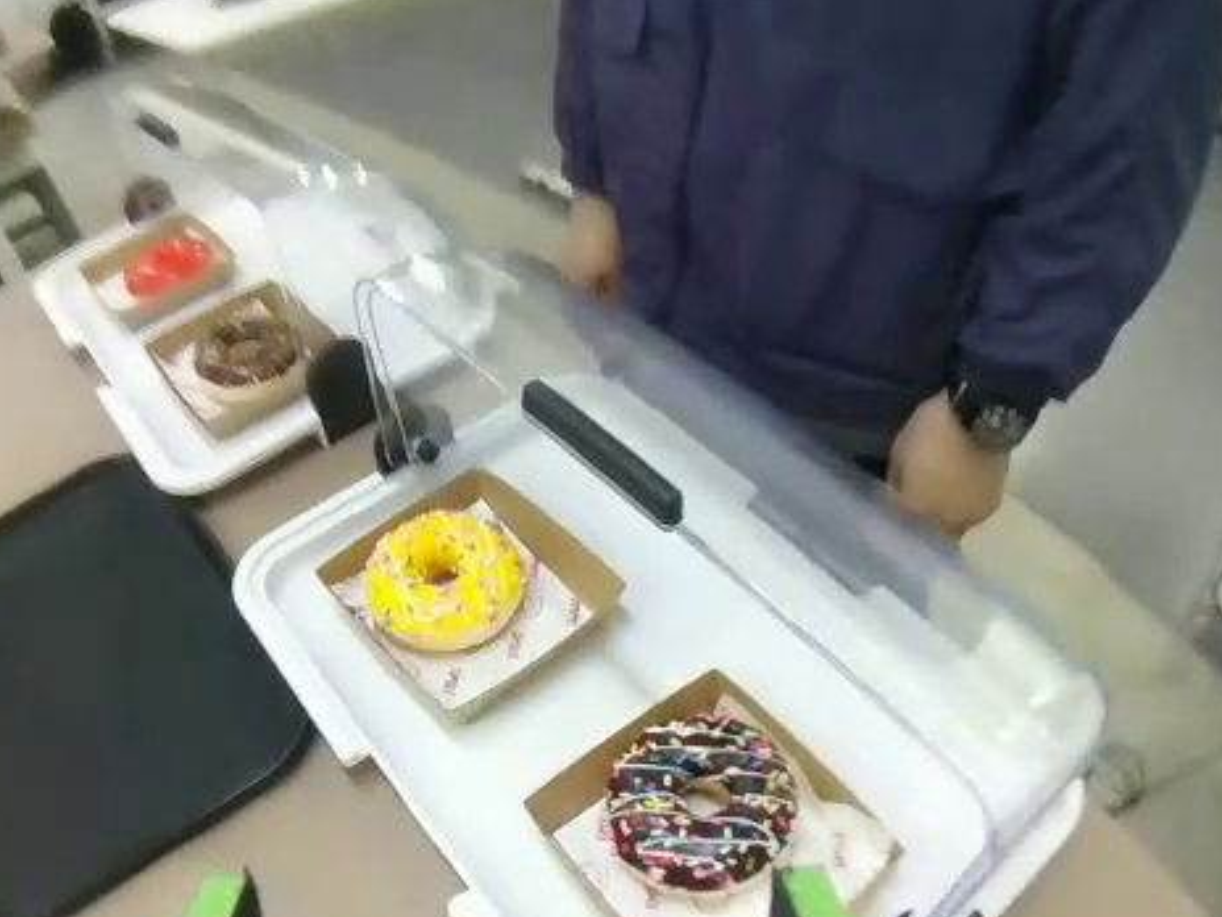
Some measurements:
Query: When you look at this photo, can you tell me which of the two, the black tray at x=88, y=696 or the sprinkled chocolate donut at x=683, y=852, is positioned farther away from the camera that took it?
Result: The black tray.
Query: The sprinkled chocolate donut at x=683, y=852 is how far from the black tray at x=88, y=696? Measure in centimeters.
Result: 38.0 cm.
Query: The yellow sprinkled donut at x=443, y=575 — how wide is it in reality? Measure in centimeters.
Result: 9.3 cm.
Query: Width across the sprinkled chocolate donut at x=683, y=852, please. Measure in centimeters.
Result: 9.1 cm.
